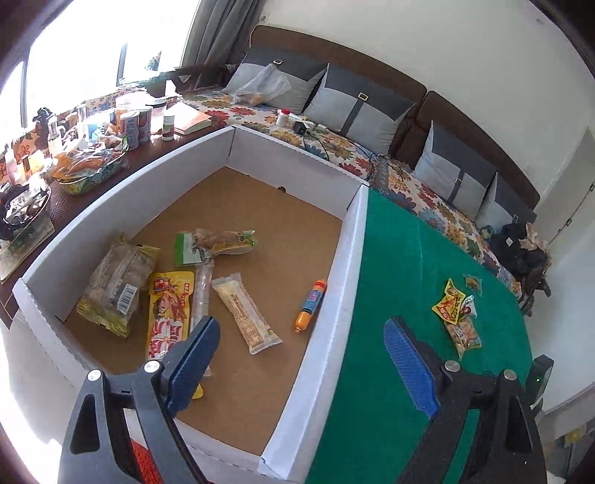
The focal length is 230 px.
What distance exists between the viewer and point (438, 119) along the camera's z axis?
1.095 meters

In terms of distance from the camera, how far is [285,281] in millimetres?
341

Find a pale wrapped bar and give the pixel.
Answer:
(245, 313)

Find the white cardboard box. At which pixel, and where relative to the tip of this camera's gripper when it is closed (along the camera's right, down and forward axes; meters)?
(351, 238), offset (0.071, -0.059, 0.179)

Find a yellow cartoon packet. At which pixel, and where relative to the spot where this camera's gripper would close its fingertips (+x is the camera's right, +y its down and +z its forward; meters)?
[167, 309], offset (-0.150, 0.026, 0.094)

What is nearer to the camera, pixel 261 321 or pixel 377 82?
pixel 261 321

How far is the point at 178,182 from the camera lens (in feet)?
1.110

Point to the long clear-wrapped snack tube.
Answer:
(201, 294)

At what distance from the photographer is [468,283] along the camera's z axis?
1.742ft

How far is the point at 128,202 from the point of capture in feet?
0.781

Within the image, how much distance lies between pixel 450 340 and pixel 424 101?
145.5 centimetres

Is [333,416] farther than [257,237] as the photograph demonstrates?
No

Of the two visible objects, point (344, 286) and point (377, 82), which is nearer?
point (344, 286)

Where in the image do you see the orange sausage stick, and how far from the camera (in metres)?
[311,306], 0.319 metres

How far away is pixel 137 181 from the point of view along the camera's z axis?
0.237 metres

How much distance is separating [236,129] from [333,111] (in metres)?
0.983

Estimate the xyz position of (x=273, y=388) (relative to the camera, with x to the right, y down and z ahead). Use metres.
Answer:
(-0.031, 0.155, 0.236)

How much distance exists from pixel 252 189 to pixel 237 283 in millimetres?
239

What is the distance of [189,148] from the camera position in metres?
0.313

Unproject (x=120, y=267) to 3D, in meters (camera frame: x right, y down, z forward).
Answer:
(-0.201, 0.013, 0.198)

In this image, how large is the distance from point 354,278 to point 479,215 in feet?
5.217

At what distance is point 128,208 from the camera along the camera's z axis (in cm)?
24.3

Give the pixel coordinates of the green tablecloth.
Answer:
(402, 261)
